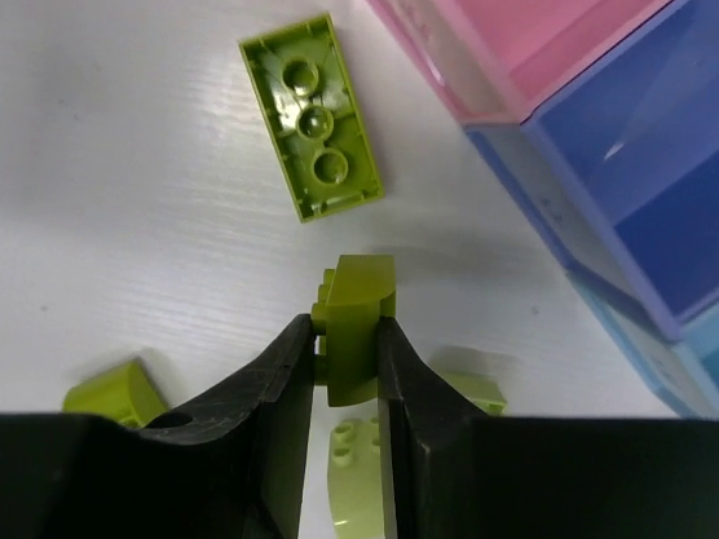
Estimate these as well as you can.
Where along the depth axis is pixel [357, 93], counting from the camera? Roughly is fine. The camera is 0.19 metres from pixel [357, 93].
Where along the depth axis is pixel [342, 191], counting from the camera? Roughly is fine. The camera is 0.18 metres from pixel [342, 191].
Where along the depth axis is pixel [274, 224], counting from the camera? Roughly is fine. The camera is 0.20 metres from pixel [274, 224].
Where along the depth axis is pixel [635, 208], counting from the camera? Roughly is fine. The camera is 0.20 metres from pixel [635, 208].
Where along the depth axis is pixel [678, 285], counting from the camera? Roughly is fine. The camera is 0.15 metres from pixel [678, 285].
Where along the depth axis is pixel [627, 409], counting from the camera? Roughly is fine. The camera is 0.23 metres from pixel [627, 409].
